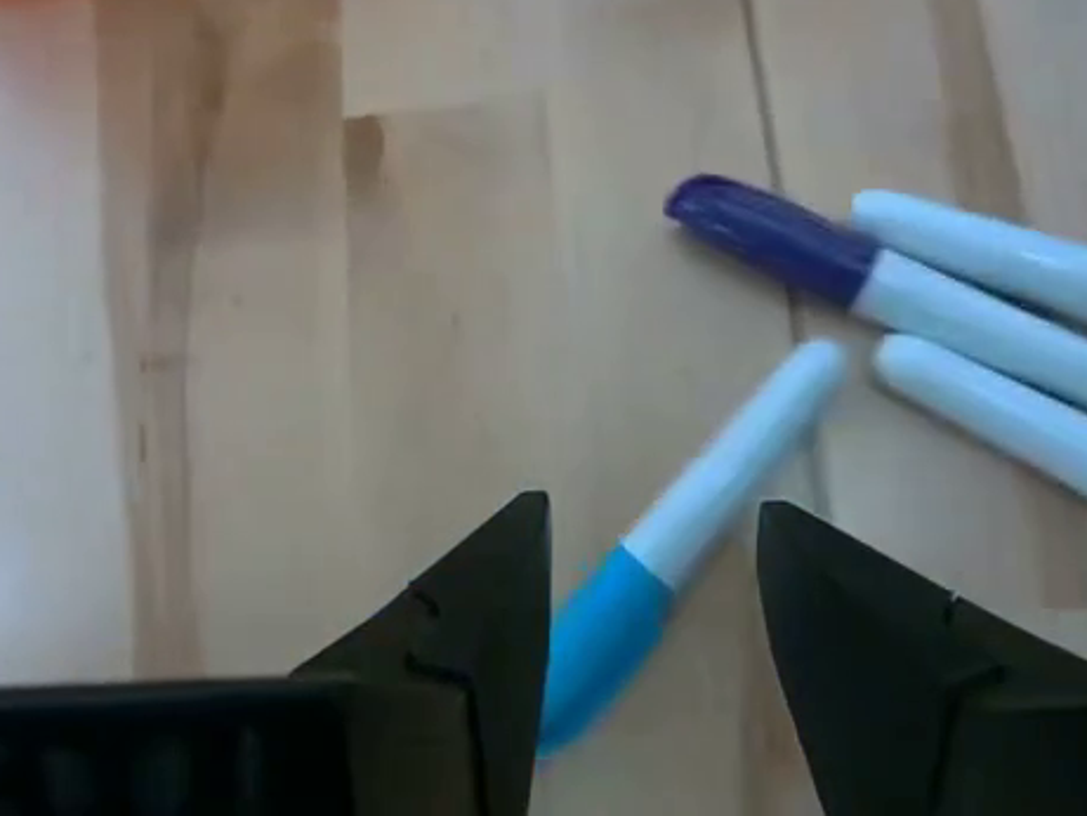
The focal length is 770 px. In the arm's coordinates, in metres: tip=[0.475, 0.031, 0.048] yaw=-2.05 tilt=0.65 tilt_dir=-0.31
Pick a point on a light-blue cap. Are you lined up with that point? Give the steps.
Light-blue cap: pixel (607, 637)
Going straight down, the gripper lands at: (670, 547)
Offset right in the picture ≈ -0.011 m
Offset up in the picture ≈ -0.014 m
Picture right, in the arm's axes = (cos(yaw), sin(yaw)) = (cos(-2.05), sin(-2.05)) = (-0.461, -0.887)
Picture up, in the arm's axes = (-sin(yaw), cos(yaw)) = (0.887, -0.461)
Move = offset right * picture right + offset up * picture up = -0.011 * (-0.461, -0.887) + (-0.014) * (0.887, -0.461) = (-0.007, 0.016) m
Goal = tip + move = (0.475, 0.031) + (-0.007, 0.016) = (0.468, 0.047) m
Distance to move = sqrt((-0.007)^2 + 0.016^2) = 0.017 m
Lined up (within 0.02 m)? 0.017 < 0.02, so yes
